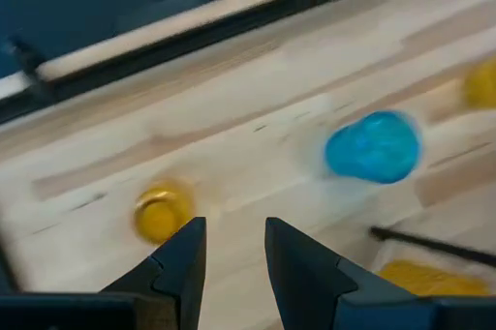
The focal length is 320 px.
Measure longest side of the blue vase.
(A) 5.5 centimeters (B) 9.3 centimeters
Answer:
B
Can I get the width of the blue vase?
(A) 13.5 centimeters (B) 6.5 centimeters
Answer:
B
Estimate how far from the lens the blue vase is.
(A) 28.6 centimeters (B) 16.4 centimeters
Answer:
A
